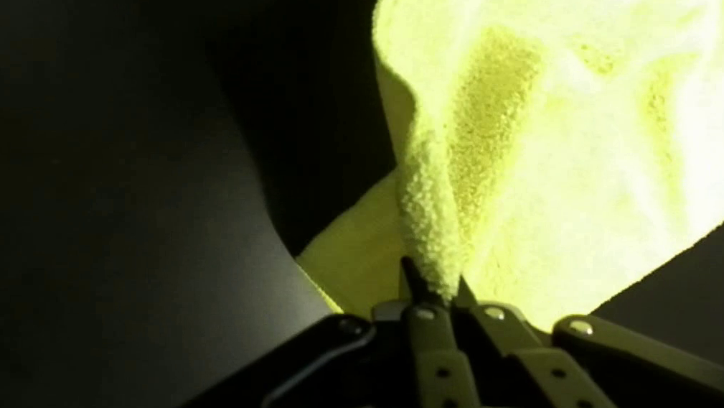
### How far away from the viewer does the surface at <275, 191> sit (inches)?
9.5 in

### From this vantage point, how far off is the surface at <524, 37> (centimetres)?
25.5 cm

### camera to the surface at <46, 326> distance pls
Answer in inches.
8.9 in

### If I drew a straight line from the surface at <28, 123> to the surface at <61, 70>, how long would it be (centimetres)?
2.5 cm

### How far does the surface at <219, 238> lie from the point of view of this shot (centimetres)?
24.0 cm

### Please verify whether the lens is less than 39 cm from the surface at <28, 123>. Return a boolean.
True

